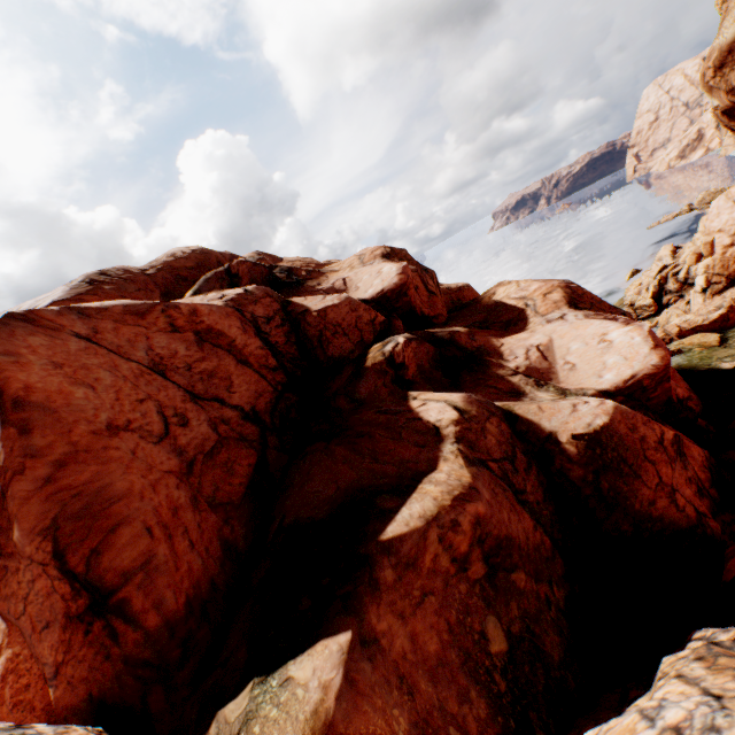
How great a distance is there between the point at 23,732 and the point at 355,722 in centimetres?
597

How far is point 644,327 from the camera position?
18938mm

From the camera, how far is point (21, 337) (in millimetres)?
11953

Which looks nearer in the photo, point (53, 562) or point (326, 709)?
point (326, 709)

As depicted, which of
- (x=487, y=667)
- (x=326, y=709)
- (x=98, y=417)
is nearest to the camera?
(x=326, y=709)

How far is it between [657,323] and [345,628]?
49.2 meters

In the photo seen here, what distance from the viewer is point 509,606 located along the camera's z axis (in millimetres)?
10023

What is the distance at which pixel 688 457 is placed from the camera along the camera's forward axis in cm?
1634

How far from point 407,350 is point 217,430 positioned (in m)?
10.1

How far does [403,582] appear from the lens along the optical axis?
850 cm

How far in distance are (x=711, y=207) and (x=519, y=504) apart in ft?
151

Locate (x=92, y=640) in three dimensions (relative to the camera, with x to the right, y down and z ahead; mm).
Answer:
(-6777, 6720, 9055)

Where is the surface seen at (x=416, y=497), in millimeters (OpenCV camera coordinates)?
(1438, 3841, 10828)

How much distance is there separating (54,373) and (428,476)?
40.8ft

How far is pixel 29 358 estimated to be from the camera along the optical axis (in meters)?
11.4

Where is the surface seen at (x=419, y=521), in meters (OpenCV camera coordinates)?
(1.36, 4.03, 9.59)

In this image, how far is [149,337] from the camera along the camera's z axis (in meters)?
16.6

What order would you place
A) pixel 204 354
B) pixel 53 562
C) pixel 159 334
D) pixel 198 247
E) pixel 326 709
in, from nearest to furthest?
pixel 326 709 → pixel 53 562 → pixel 159 334 → pixel 204 354 → pixel 198 247

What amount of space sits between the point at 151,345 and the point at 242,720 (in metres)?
14.3

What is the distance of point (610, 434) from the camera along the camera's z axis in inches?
580

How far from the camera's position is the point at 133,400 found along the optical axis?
13.5m

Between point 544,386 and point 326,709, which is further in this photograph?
point 544,386

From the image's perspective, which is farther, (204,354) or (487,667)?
(204,354)
